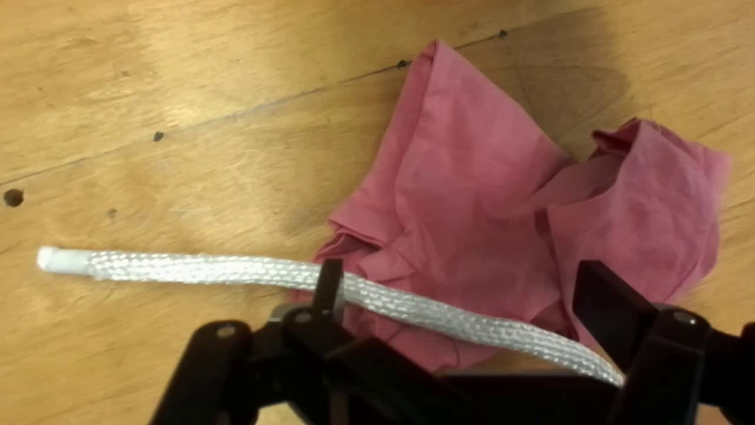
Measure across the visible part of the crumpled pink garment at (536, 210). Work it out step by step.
True size ≈ 17.6 cm
Endpoints: (379, 151), (705, 274)
Size in pixels = √((705 − 379)² + (274 − 151)²) = 348 px
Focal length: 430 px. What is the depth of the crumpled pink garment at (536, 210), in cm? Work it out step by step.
Depth = focal length × true size ÷ size in pixels = 430 × 17.6 ÷ 348 = 21.7 cm
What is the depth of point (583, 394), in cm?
9.0
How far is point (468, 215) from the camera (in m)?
0.214
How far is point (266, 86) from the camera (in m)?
0.250
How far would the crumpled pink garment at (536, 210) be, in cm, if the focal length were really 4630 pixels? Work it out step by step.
Depth = focal length × true size ÷ size in pixels = 4630 × 17.6 ÷ 348 = 234.2 cm
